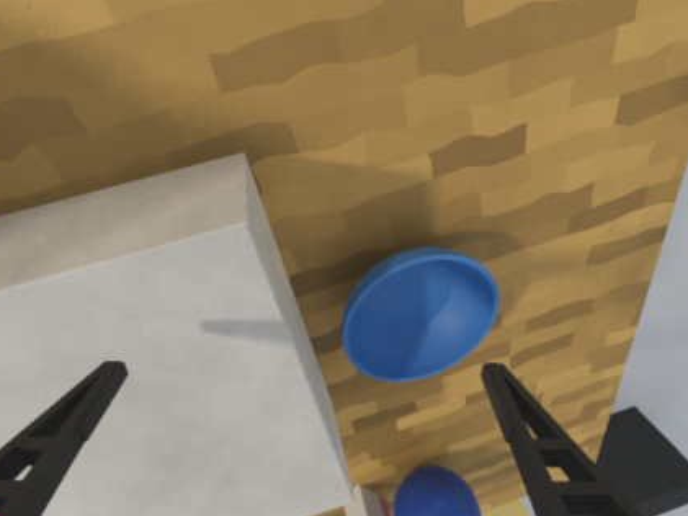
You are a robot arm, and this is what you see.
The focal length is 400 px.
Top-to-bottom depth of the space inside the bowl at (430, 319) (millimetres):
23
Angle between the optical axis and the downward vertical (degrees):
35
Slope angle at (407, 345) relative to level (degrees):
51
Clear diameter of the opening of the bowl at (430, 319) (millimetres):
76
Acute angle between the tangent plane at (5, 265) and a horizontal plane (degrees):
90
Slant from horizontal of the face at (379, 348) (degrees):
54
